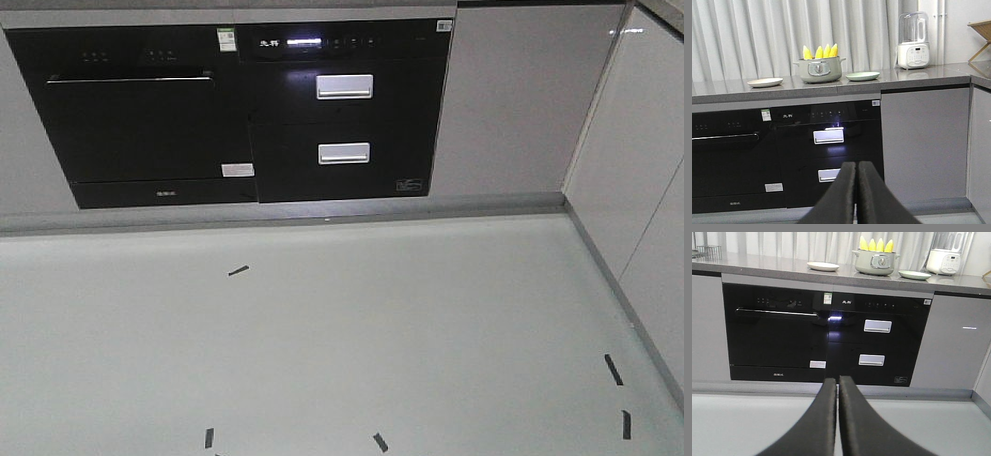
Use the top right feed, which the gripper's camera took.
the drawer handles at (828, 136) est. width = 0.3 feet
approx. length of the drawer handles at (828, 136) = 0.5 feet
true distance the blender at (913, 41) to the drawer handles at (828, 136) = 2.9 feet
